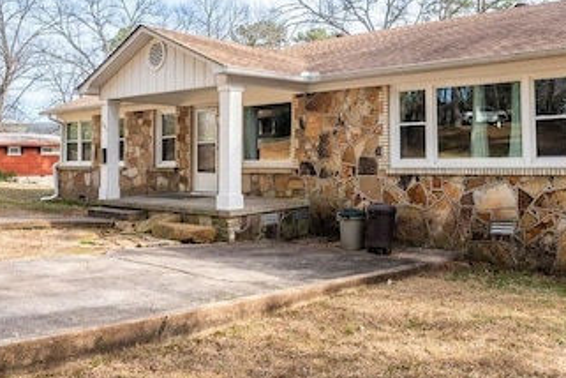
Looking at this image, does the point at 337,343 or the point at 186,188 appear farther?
the point at 186,188

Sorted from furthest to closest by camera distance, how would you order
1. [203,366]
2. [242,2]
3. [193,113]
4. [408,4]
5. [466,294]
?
[242,2]
[408,4]
[193,113]
[466,294]
[203,366]

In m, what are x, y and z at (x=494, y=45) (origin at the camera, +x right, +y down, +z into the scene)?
(3.10, -2.11, 7.97)

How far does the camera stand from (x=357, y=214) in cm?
878

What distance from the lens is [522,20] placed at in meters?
9.26

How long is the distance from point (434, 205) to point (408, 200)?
1.60 ft

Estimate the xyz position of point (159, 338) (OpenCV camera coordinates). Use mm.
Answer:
(-894, 1110, 4787)

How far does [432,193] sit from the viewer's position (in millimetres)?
8662

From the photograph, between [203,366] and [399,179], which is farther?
[399,179]

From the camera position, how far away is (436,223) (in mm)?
8630

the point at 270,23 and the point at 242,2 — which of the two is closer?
the point at 270,23

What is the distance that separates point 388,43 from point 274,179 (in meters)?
3.43

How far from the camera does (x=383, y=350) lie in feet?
14.7

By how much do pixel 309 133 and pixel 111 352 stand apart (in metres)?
6.53

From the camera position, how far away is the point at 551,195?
731 cm

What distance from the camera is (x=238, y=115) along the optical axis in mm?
9529

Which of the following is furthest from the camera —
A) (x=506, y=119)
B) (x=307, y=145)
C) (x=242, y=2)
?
(x=242, y=2)

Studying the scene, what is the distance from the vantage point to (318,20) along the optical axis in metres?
26.3

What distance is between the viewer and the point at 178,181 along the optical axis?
14194 millimetres

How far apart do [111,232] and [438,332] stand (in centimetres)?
722

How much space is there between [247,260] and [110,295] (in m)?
2.33

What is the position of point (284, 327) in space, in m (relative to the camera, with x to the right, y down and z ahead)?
(0.05, 1.16, 5.12)

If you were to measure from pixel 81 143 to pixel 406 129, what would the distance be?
11609mm
